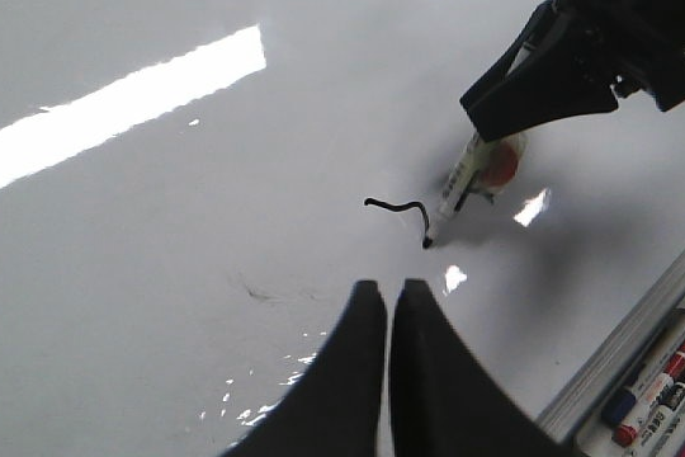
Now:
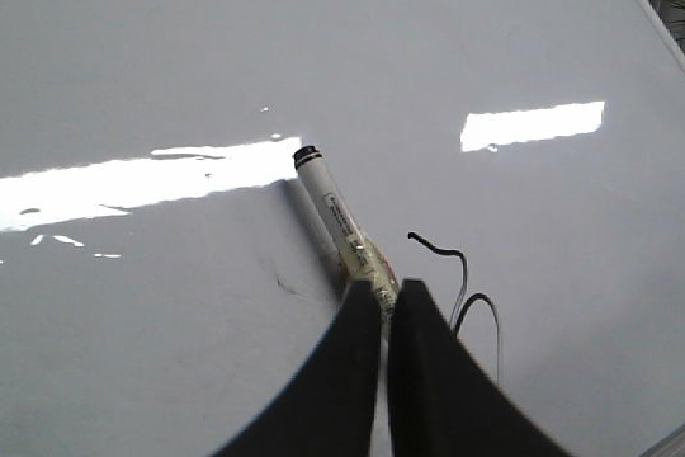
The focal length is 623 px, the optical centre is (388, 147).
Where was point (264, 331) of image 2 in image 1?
[248, 344]
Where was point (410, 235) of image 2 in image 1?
[367, 202]
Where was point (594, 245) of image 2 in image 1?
[546, 149]
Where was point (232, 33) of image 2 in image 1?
[137, 45]
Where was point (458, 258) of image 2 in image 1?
[417, 208]
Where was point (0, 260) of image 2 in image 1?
out of view
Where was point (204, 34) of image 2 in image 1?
[108, 57]
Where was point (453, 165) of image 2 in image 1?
[396, 113]
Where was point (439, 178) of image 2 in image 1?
[385, 132]
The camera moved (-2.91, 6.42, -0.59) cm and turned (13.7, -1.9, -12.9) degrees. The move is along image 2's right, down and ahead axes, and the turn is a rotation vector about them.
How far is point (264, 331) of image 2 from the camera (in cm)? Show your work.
Same point in image 1: (248, 344)
Lens distortion: small
Without the rotation = (248, 344) rotated by (-13.7, 1.9, 12.9) degrees = (194, 481)
Disparity in y = 481 - 331 = 150 px
Pixels from centre = 481 - 147 = 334 px
Depth = (focal length * move down - pixels from centre * move ahead) / disparity = (623 * 6.42 - 334 * (-0.59)) / 150 = (3999.66 - (-197.06)) / 150 = 4196.72 / 150 = 28.0 cm
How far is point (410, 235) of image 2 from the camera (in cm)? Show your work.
Same point in image 1: (367, 202)
Lens distortion: small
Without the rotation = (367, 202) rotated by (-13.7, 1.9, 12.9) degrees = (357, 353)
Disparity in y = 353 - 235 = 118 px
Pixels from centre = 353 - 147 = 206 px
Depth = (focal length * move down - pixels from centre * move ahead) / disparity = (623 * 6.42 - 206 * (-0.59)) / 118 = (3999.66 - (-121.54)) / 118 = 4121.2 / 118 = 34.9 cm
